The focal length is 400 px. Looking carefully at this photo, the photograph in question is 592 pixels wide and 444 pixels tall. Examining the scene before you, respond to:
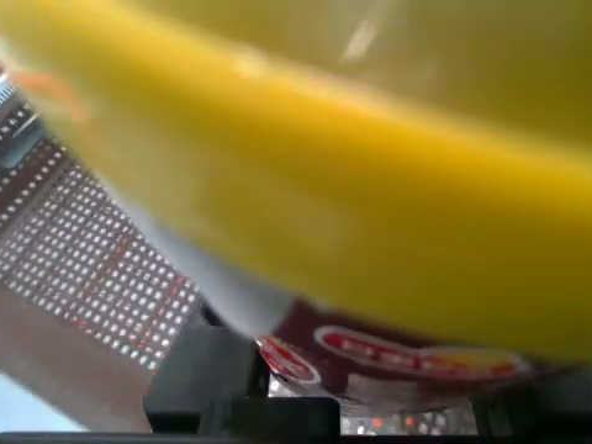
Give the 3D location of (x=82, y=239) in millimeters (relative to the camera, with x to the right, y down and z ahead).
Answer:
(-227, 19, 452)

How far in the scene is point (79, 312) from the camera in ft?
1.364

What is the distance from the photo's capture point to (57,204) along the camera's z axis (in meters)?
0.474

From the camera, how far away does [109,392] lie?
0.372 metres

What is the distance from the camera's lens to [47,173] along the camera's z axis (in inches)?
19.08

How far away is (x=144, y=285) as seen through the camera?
1.379ft

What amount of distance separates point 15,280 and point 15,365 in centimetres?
9.0

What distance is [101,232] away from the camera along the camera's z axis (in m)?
0.452

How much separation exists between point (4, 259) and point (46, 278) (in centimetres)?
5.6

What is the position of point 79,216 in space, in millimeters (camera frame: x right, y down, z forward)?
(-236, -6, 464)

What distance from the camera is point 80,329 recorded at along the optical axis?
1.335ft

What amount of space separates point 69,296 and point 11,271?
7.6 centimetres

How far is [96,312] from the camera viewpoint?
41.4cm

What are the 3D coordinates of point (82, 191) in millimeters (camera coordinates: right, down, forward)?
(-238, -34, 474)

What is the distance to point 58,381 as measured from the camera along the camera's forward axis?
38.5cm
